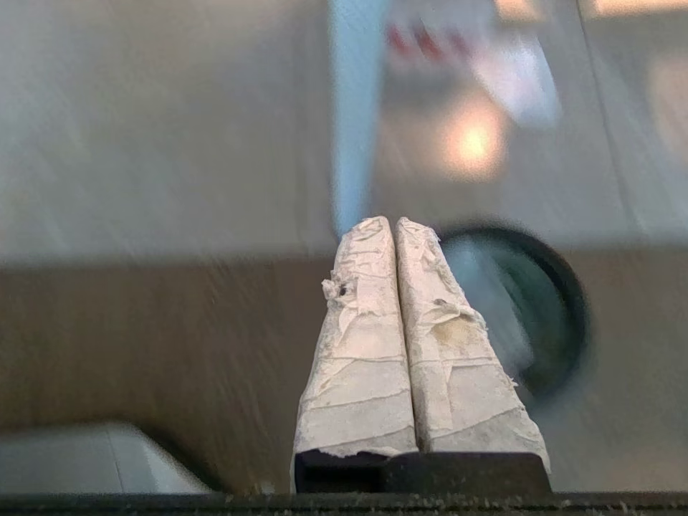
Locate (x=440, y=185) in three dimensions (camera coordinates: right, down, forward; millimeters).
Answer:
(179, -135, 855)

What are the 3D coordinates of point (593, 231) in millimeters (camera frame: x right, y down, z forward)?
(460, -48, 838)

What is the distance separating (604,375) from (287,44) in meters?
0.867

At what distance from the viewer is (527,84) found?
930mm

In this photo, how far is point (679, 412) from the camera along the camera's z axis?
76.1 cm

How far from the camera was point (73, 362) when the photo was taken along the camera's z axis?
751mm

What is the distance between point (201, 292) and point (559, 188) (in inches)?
26.81

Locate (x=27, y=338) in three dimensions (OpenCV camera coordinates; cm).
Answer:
(-52.2, 13.3, 76.1)

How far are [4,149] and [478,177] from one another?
34.91 inches

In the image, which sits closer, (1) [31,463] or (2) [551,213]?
(1) [31,463]

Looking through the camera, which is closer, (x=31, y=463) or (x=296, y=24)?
(x=31, y=463)

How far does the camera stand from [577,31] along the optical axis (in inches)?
38.79

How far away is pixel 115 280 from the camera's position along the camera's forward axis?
79.2cm

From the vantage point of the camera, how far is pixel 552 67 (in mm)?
950

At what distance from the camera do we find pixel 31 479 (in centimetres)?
47.8

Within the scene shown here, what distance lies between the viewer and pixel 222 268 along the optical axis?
80.2cm

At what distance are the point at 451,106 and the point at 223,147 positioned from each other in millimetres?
450

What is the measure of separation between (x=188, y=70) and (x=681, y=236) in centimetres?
101.3

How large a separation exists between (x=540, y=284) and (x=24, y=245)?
83.5 cm

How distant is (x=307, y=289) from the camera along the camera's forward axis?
793 millimetres

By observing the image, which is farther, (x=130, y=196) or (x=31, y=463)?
(x=130, y=196)
